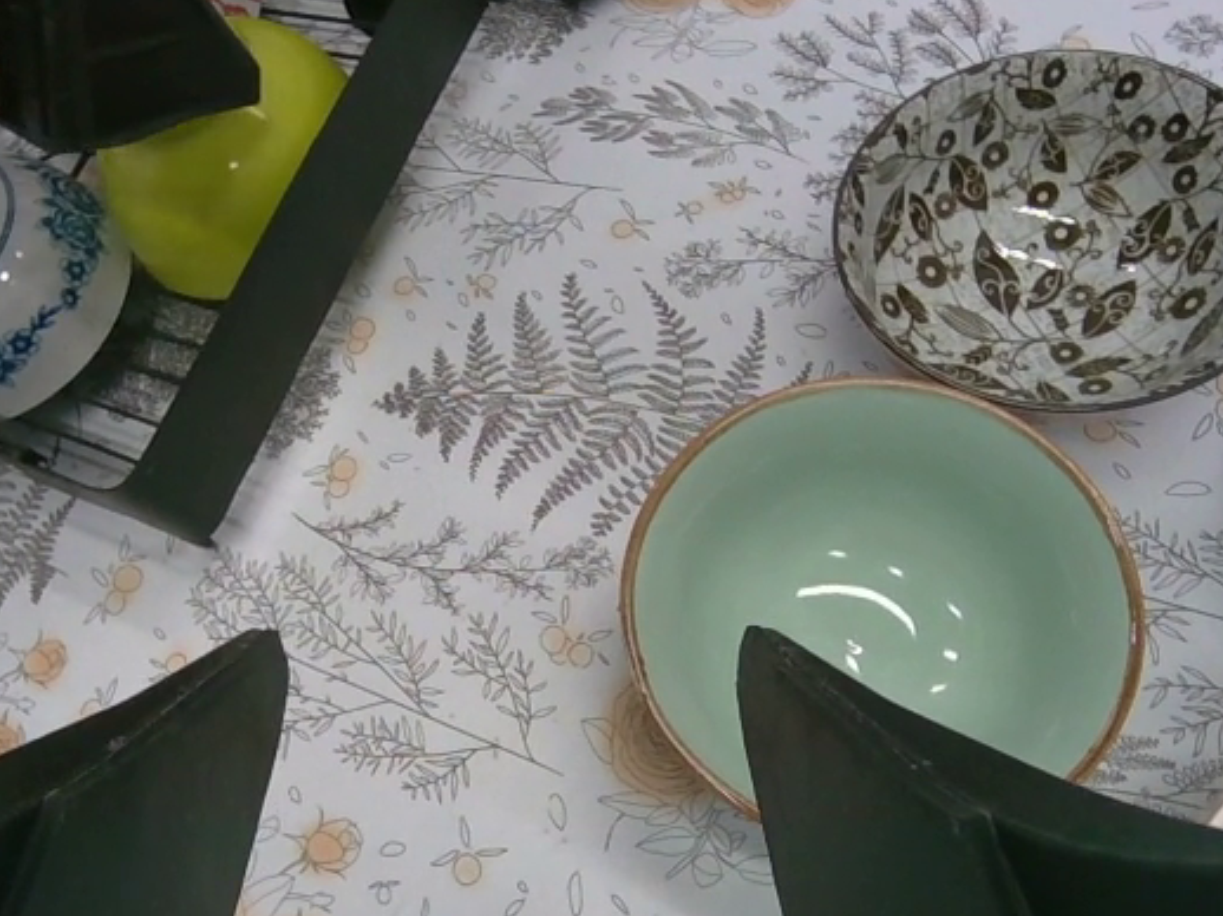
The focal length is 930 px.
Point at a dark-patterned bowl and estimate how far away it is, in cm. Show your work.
Location: (1054, 239)
Opposite edges: (1053, 53), (1053, 409)
Apparent size = 409 - 53 = 356 px
True size ~ 10.4 cm
Distance from the camera = focal length * true size / apparent size = 930 * 10.4 / 356 = 27.2 cm
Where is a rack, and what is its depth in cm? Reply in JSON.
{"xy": [164, 433], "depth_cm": 28.7}
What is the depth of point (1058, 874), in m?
0.061
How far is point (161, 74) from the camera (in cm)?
26.3
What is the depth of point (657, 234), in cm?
34.7
